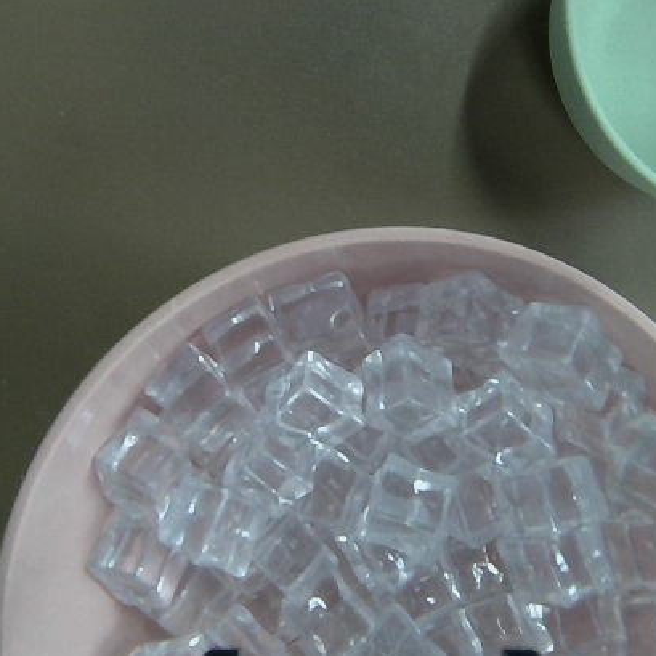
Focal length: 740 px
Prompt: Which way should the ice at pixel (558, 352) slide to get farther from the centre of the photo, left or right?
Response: Right

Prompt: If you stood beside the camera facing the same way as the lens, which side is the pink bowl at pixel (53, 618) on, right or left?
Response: Left

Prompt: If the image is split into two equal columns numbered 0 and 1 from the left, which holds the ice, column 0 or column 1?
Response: Column 1

